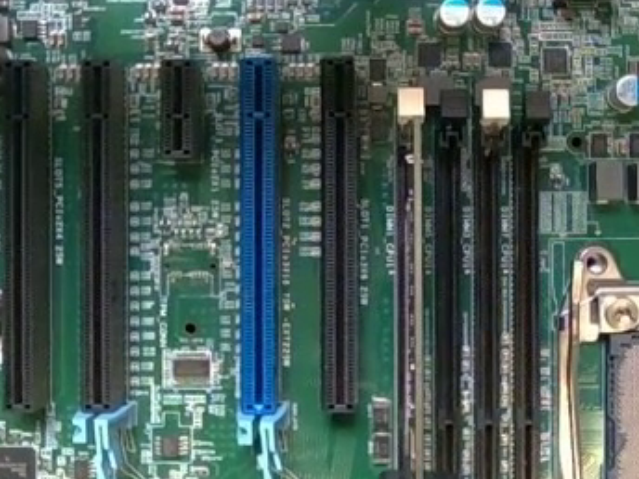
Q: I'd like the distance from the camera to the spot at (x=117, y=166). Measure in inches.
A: 8 in
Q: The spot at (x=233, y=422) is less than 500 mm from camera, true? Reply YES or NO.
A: YES
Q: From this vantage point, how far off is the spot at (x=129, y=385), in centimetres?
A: 20 cm
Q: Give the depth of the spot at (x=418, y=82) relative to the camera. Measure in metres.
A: 0.19 m
